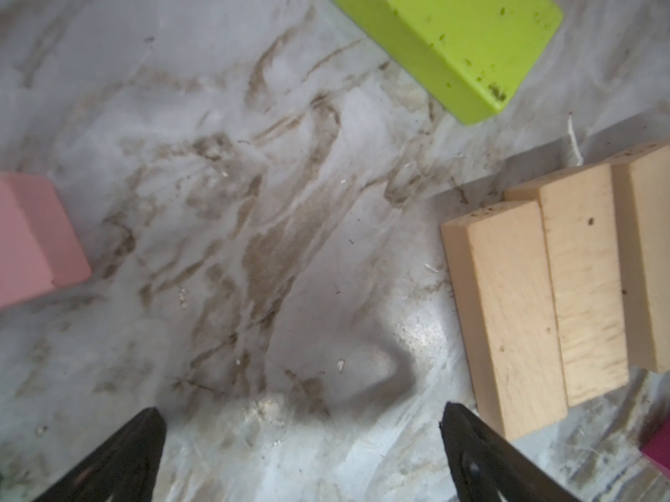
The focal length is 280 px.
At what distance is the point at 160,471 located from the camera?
93 millimetres

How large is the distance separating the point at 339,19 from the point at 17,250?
10.7 cm

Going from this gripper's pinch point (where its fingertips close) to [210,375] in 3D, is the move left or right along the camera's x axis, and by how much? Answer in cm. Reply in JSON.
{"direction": "left", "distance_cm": 3.2}

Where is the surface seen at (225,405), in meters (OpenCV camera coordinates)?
(-0.039, 0.051, 0.095)

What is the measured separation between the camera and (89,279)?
0.081m

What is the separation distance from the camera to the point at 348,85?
0.302ft

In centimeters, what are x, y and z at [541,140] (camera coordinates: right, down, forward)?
(7.1, -3.6, 10.9)

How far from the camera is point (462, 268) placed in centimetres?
9.8

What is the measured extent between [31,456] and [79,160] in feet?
0.310

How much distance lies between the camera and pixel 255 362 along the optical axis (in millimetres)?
96

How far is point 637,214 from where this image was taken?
4.07 inches

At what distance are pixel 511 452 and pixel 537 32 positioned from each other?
10.4cm

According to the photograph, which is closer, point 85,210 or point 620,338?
point 85,210

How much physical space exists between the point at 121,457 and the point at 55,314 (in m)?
0.047

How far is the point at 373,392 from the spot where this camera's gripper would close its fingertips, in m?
0.030

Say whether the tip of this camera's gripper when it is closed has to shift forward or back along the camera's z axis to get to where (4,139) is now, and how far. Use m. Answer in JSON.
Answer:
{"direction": "back", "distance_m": 0.019}

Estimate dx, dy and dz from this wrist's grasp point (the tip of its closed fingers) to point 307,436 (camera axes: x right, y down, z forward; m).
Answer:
(0.000, 0.010, 0.012)

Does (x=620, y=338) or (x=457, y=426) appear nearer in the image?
(x=457, y=426)

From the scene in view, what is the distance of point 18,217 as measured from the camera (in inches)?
2.47

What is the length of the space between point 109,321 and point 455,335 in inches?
4.78

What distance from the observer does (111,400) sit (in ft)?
0.283

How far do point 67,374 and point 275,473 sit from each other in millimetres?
80

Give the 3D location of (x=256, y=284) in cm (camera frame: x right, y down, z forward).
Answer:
(-2.7, 1.1, 9.3)

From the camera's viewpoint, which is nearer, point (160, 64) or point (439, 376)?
point (160, 64)

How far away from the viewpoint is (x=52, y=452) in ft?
0.275
